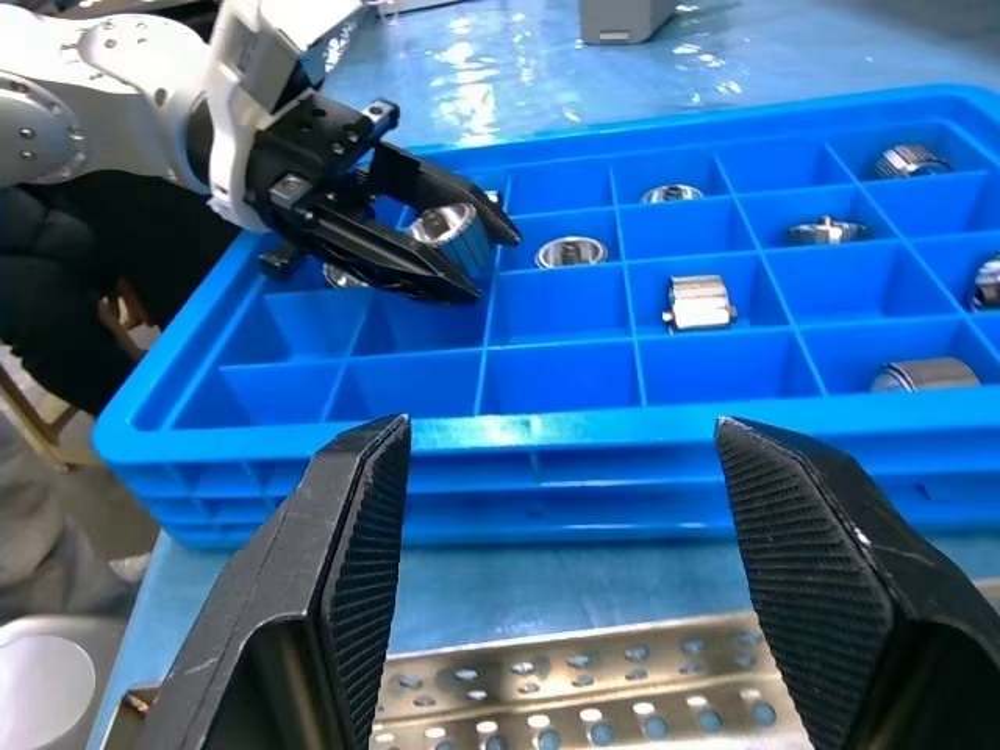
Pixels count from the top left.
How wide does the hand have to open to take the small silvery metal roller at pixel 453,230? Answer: 3.3 cm
